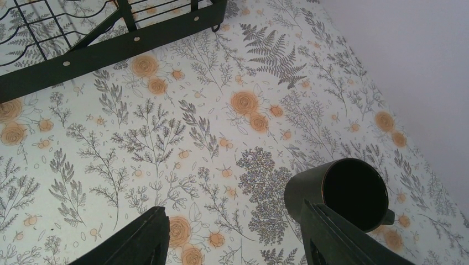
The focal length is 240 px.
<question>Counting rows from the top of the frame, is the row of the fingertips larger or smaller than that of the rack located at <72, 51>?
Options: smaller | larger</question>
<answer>larger</answer>
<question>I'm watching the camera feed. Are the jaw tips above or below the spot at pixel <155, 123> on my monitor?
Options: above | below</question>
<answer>below</answer>
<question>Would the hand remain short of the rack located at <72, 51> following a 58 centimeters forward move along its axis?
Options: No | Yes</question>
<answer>No</answer>
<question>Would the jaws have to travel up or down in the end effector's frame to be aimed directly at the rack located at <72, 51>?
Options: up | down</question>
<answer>up</answer>
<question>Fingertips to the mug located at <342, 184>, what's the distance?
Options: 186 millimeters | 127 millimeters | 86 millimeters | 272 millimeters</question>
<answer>272 millimeters</answer>
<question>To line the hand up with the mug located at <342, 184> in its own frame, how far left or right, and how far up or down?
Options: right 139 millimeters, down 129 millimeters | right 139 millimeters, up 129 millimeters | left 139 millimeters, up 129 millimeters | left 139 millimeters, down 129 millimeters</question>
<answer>right 139 millimeters, down 129 millimeters</answer>
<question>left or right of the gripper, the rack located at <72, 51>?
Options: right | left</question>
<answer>left</answer>
